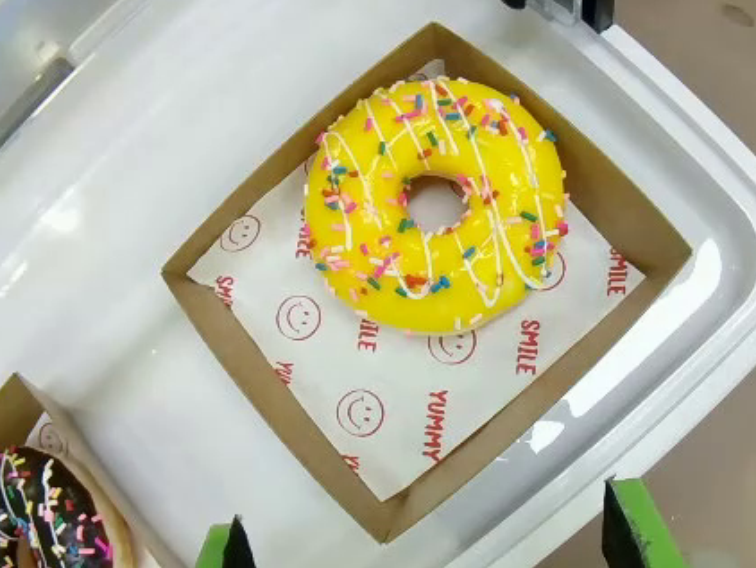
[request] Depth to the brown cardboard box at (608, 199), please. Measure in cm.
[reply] 22.3 centimeters, roughly.
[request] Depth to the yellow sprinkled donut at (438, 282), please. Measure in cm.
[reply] 21.3 centimeters, roughly.
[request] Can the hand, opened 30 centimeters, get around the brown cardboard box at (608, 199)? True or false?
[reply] True
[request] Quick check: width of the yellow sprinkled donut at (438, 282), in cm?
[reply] Approximately 8.9 centimeters.
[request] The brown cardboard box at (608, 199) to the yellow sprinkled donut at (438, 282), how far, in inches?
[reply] They're about 2.8 inches apart.
